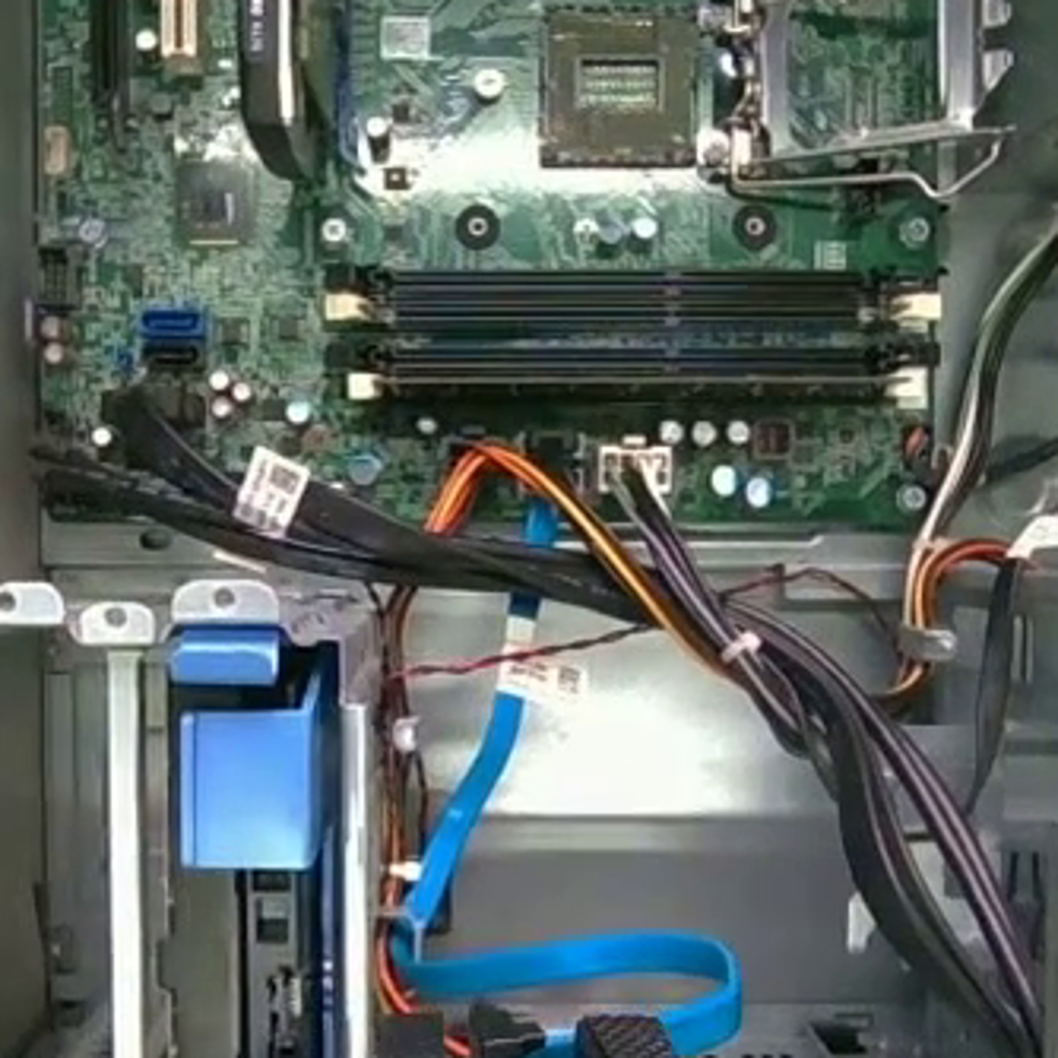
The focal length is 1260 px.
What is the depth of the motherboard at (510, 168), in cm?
34.4
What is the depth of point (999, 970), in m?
0.245
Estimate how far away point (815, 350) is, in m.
0.334
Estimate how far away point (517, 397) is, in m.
0.341
